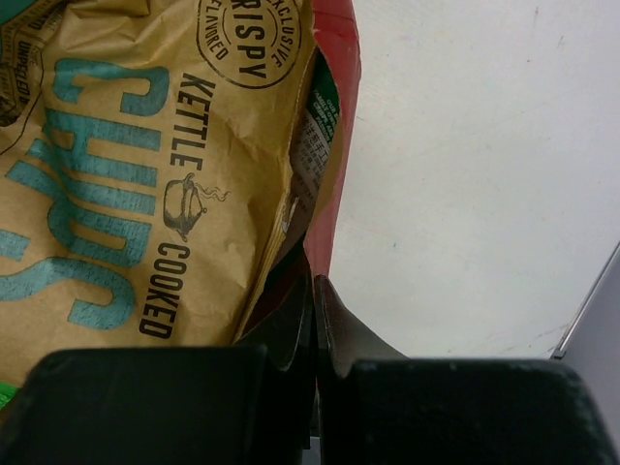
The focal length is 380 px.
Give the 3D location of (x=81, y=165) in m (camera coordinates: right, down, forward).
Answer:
(-0.090, -0.028, 0.143)

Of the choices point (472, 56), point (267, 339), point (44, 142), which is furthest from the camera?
point (472, 56)

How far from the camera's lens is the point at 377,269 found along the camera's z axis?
0.431m

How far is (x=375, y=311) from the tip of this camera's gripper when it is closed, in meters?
0.315

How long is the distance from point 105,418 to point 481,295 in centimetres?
50.4

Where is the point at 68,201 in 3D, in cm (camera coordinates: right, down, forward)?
(-9.3, -1.4, 14.1)

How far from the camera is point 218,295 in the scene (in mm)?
148

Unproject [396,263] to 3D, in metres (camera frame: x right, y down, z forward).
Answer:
(0.090, 0.029, 0.434)

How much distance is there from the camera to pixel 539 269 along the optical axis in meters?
0.486

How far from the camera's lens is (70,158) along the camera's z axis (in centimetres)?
14.3

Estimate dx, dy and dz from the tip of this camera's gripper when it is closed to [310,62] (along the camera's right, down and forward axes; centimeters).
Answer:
(-0.2, -8.8, 0.1)

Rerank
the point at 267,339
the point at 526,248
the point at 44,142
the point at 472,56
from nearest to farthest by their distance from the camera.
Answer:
the point at 267,339 → the point at 44,142 → the point at 472,56 → the point at 526,248

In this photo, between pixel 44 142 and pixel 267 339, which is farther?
pixel 44 142

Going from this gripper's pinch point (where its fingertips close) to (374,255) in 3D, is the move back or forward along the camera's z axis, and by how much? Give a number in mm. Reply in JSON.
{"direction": "forward", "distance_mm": 275}

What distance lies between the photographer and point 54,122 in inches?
5.63

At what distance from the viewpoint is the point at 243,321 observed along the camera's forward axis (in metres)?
0.146

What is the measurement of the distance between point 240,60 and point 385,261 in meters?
0.317

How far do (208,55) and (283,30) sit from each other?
0.101 feet

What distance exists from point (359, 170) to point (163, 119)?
0.870 ft

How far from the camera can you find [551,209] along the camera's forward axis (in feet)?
1.501

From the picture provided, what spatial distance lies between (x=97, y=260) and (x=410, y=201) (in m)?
0.330

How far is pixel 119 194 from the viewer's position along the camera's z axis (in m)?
0.144

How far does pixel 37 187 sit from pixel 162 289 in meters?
0.057

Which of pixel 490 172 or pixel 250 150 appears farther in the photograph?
pixel 490 172

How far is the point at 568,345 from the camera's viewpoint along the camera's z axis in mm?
583

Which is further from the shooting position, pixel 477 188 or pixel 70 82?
pixel 477 188

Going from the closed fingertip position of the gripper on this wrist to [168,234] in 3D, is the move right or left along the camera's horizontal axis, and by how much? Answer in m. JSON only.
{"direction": "left", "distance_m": 0.057}
